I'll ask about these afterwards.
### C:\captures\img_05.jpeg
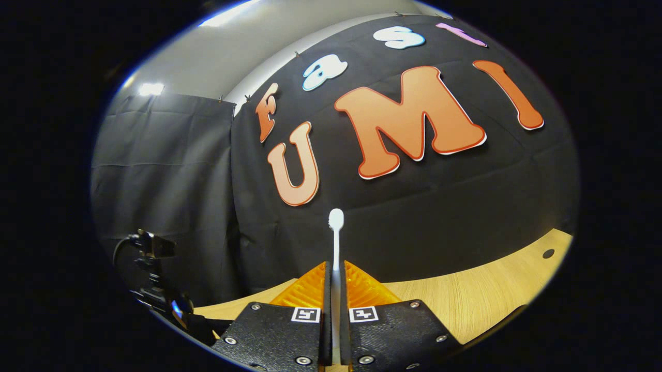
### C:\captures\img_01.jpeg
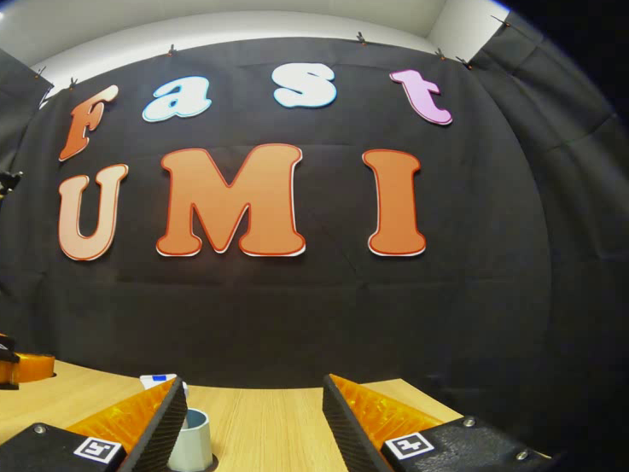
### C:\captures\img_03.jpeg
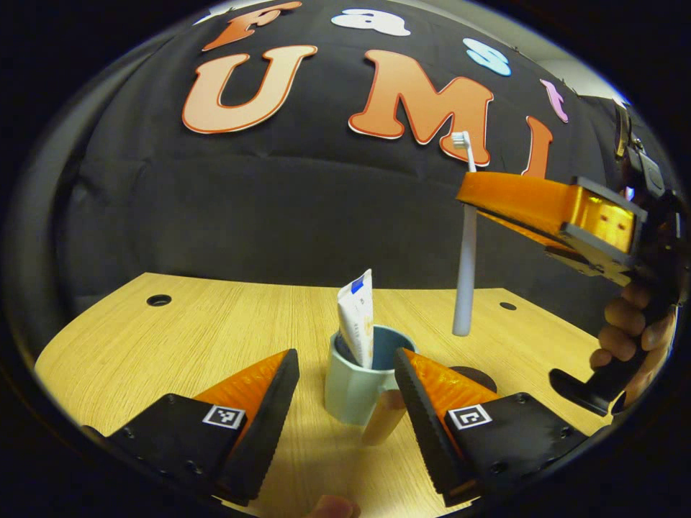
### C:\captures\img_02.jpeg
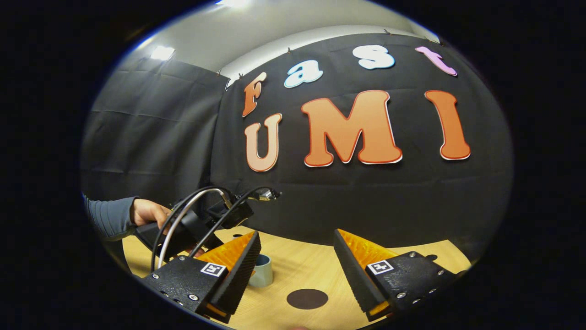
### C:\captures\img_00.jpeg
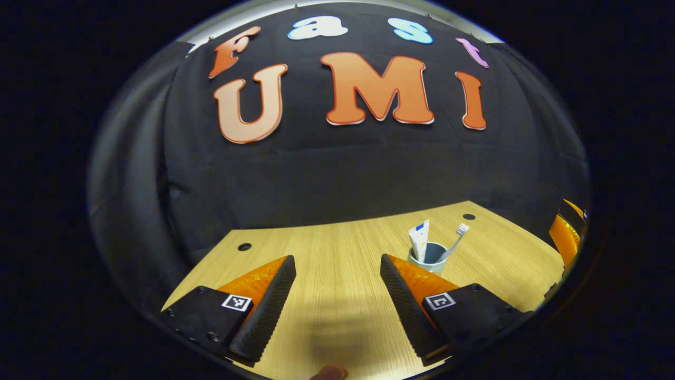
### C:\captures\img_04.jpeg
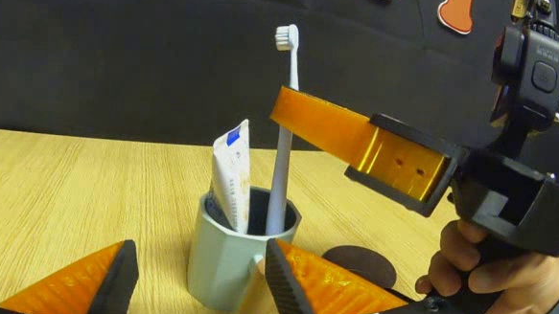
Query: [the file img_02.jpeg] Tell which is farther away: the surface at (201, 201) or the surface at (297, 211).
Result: The surface at (201, 201)
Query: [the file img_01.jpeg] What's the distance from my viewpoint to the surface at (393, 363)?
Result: 590 mm
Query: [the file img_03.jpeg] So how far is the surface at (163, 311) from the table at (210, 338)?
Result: 142 mm
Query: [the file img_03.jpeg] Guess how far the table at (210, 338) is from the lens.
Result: 293 mm
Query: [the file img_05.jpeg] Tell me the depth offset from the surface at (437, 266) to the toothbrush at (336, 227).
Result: -199 mm
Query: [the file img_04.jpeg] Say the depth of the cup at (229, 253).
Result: 198 mm
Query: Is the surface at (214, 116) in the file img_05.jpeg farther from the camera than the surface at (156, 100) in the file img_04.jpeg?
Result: Yes
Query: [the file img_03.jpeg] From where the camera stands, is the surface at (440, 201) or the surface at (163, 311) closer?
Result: The surface at (163, 311)
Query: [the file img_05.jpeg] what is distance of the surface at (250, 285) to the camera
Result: 649 mm
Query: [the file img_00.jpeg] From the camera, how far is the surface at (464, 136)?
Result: 473 mm
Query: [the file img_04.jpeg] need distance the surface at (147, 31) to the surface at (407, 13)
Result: 553 mm
